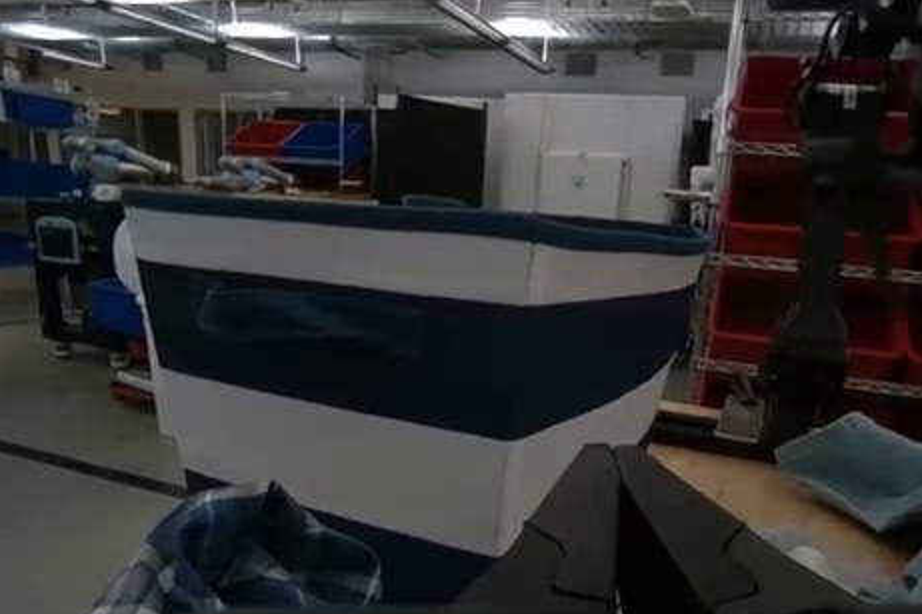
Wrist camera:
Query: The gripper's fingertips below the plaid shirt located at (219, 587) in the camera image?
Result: No.
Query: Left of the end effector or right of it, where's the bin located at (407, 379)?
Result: left
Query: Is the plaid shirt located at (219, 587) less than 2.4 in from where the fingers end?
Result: No.
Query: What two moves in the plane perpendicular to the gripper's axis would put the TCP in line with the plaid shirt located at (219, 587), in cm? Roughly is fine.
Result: left 11 and down 7
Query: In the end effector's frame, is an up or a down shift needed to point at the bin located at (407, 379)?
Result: down
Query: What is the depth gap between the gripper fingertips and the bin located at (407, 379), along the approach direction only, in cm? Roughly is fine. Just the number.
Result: 18
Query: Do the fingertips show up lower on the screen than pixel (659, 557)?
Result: No.
